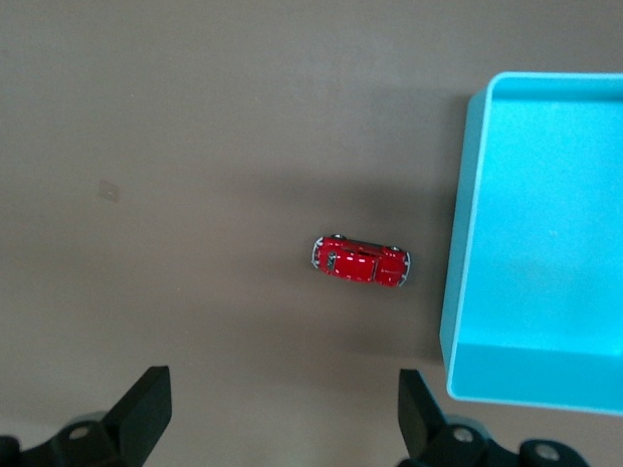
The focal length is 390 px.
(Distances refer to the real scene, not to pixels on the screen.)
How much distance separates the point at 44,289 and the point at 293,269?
1.188ft

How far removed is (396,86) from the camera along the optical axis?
423mm

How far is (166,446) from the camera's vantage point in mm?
593

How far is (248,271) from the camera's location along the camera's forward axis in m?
0.501

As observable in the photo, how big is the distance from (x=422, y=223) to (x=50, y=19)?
49.4 cm

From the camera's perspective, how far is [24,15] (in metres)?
0.455

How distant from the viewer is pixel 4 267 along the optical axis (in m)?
0.547

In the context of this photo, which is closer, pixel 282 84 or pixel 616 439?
pixel 282 84

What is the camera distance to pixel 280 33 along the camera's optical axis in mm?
424

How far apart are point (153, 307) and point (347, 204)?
0.989 feet

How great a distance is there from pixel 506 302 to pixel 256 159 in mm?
348

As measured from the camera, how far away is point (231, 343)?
53.1 cm

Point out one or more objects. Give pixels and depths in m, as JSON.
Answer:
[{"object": "toy", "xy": [360, 262], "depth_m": 0.444}]

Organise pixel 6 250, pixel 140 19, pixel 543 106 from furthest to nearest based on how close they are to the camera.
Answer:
pixel 6 250 > pixel 140 19 > pixel 543 106

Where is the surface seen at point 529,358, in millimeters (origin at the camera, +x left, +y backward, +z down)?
(-260, -458, 149)

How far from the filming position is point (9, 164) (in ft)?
1.658

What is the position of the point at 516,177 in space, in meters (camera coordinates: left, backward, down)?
(-0.229, -0.431, -0.063)

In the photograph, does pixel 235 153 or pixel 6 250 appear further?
pixel 6 250
